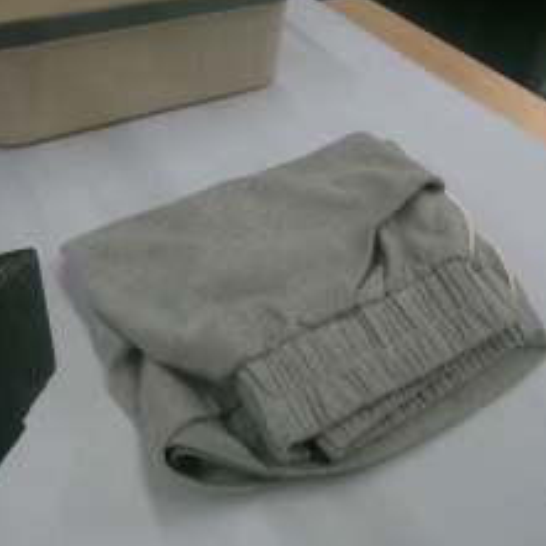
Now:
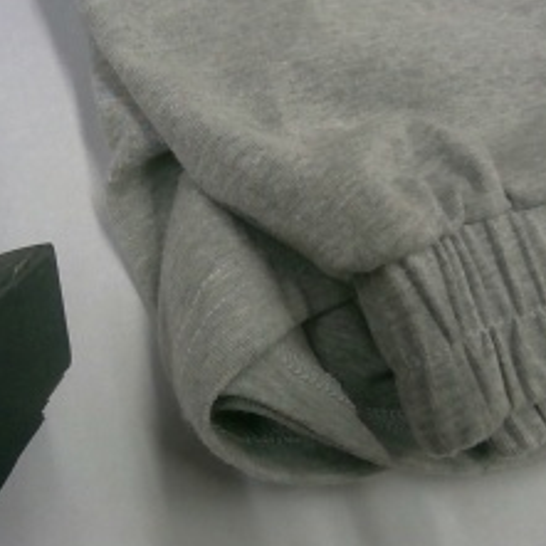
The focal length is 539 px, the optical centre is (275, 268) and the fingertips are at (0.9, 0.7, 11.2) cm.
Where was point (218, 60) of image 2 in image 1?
[154, 296]
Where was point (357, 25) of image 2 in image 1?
[222, 261]
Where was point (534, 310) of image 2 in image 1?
[327, 376]
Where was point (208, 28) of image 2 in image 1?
[148, 282]
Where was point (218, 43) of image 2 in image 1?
[153, 288]
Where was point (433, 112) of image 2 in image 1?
[274, 292]
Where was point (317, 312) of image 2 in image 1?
[227, 409]
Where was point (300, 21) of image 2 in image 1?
[192, 267]
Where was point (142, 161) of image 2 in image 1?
[124, 354]
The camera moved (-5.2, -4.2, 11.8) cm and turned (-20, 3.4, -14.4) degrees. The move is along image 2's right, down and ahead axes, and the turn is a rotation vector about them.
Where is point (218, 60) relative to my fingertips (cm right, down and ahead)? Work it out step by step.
Match in image 1: (154, 296)
Lens distortion: small
With the camera's turn undone = (154, 296) rotated by (20, -3.4, 14.4) degrees = (134, 65)
Parallax in x = 134 − 218 = -84 px
Pixels from centre = 134 − 275 = -141 px
Depth = (focal length × move right − pixels from centre × move ahead) ÷ parallax = (539 × (-5.2) − (-141) × 11.8) ÷ (-84) = (-2802.8 − (-1663.8)) ÷ (-84) = -1139 ÷ (-84) = 13.6 cm
Right of the camera = (x − centre x) × depth ÷ focal length = (218 − 275) × 13.6 ÷ 539 = -1.4 cm
Down from the camera = (y − centre y) × depth ÷ focal length = (60 − 268) × 13.6 ÷ 539 = -5.2 cm
Offset = (right, down, depth) − fingertips = (-1.4, -5.2, 13.6) − (0.9, 0.7, 11.2) = (-2.3, -5.9, 2.4) cm
Between the fingers? no
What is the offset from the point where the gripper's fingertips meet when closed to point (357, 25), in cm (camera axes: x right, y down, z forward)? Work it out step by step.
Match in image 1: (222, 261)
Lens distortion: small
With the camera's turn undone = (222, 261) rotated by (20, -3.4, 14.4) degrees = (213, 46)
Parallax in x = 213 − 357 = -144 px
Pixels from centre = 213 − 275 = -62 px
Depth = (focal length × move right − pixels from centre × move ahead) ÷ parallax = (539 × (-5.2) − (-62) × 11.8) ÷ (-144) = (-2802.8 − (-731.6)) ÷ (-144) = -2071.2 ÷ (-144) = 14.4 cm
Right of the camera = (x − centre x) × depth ÷ focal length = (357 − 275) × 14.4 ÷ 539 = 2.2 cm
Down from the camera = (y − centre y) × depth ÷ focal length = (25 − 268) × 14.4 ÷ 539 = -6.5 cm
Offset = (right, down, depth) − fingertips = (2.2, -6.5, 14.4) − (0.9, 0.7, 11.2) = (1.3, -7.2, 3.2) cm
Between the fingers? no
